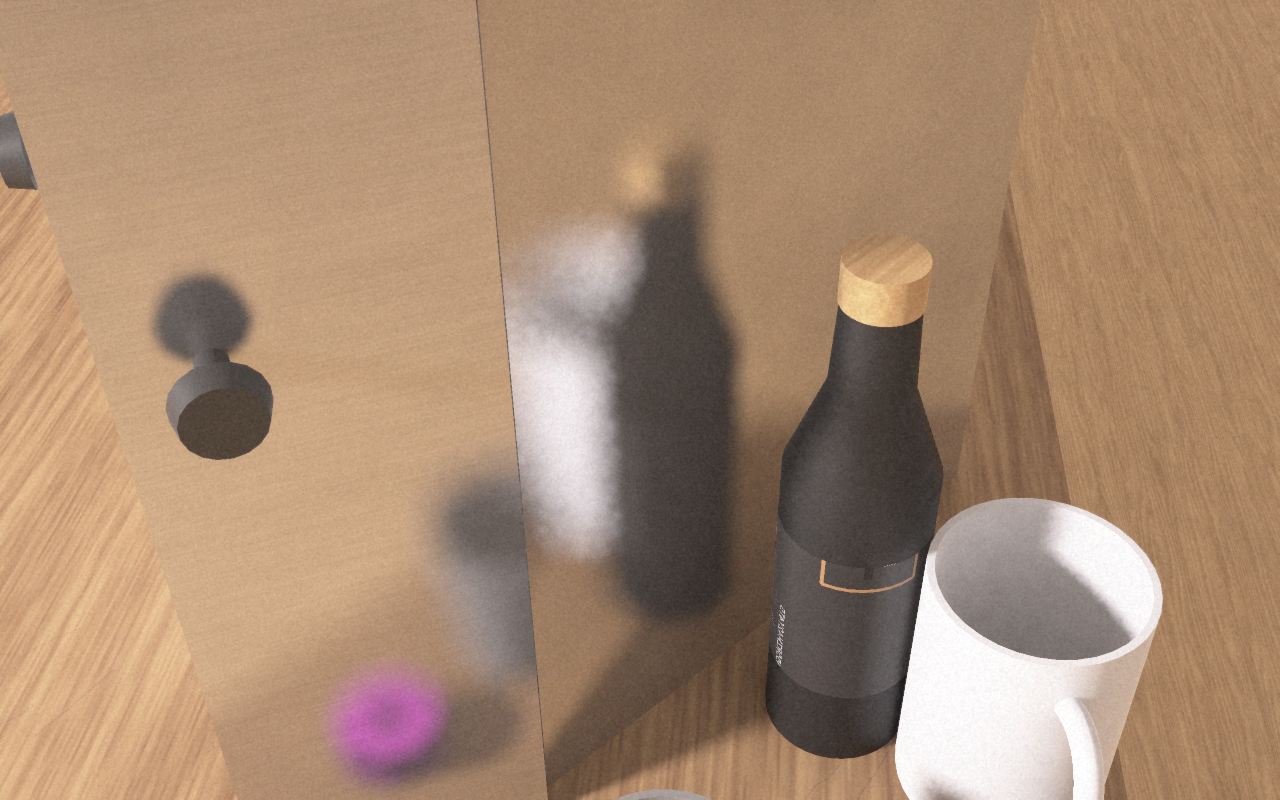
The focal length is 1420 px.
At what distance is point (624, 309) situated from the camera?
0.473m

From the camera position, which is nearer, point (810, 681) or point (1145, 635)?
point (1145, 635)

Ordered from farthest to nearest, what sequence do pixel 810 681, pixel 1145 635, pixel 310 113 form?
pixel 810 681 → pixel 1145 635 → pixel 310 113

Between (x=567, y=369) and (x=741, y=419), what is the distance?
112 mm

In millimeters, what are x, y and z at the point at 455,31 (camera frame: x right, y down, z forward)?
(-47, -93, 360)

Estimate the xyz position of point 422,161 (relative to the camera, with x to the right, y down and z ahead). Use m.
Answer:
(-0.058, -0.064, 0.379)

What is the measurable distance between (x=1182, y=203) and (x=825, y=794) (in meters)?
1.718

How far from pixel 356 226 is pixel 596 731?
0.936ft

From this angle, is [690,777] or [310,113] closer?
[310,113]

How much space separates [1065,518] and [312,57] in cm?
34.1

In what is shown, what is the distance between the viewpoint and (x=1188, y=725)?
136.2 cm

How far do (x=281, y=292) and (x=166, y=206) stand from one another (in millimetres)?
40

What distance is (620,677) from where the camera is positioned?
0.586 metres

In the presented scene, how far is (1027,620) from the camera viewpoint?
590mm

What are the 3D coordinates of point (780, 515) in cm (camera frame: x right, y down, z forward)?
(5.3, 4.4, 54.2)

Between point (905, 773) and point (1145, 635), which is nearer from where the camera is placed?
point (1145, 635)

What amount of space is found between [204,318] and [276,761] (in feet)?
0.627

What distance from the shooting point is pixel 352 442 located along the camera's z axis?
1.406 ft

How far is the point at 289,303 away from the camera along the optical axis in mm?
391

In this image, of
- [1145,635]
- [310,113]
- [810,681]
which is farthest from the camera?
[810,681]

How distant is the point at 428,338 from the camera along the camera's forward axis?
415mm

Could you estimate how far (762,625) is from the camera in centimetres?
65.3

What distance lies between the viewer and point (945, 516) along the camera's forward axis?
2.317ft
